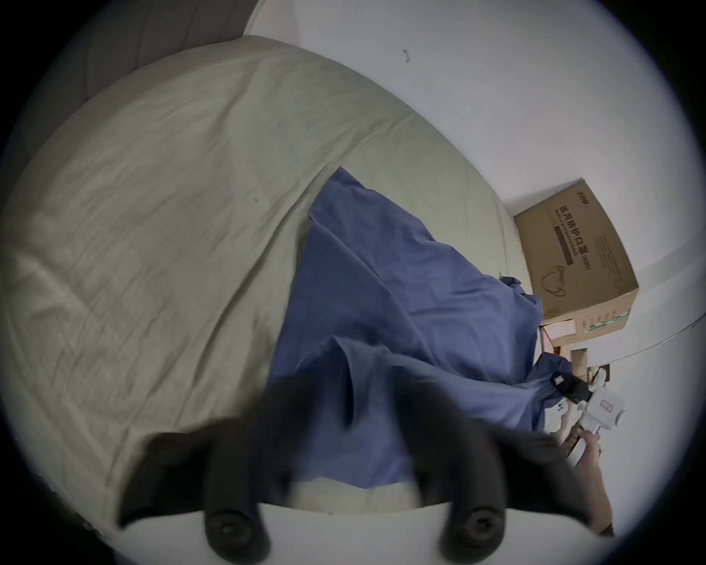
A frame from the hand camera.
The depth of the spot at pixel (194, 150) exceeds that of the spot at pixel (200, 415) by 4.8 centimeters.
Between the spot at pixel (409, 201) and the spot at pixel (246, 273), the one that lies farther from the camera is the spot at pixel (409, 201).
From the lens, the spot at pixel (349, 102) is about 32.4 centimeters away.
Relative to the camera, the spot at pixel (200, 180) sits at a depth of 15.2 centimeters.
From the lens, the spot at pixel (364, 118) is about 32.1 centimeters away.
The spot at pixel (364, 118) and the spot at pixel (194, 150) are 30.9 centimeters apart.
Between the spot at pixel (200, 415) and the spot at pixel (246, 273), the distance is 11.8 centimeters.
